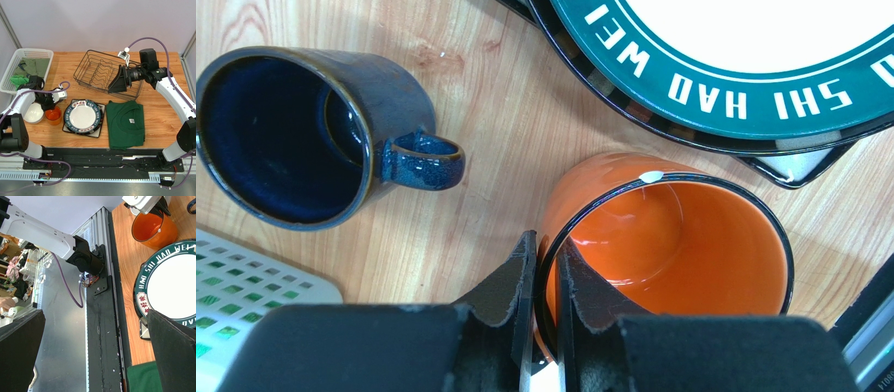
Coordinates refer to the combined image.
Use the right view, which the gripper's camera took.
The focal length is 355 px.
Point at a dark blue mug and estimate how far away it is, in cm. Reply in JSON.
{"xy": [294, 134], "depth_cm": 15.7}
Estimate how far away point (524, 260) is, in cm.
10.7
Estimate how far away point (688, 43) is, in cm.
14.7
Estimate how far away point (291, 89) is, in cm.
14.5
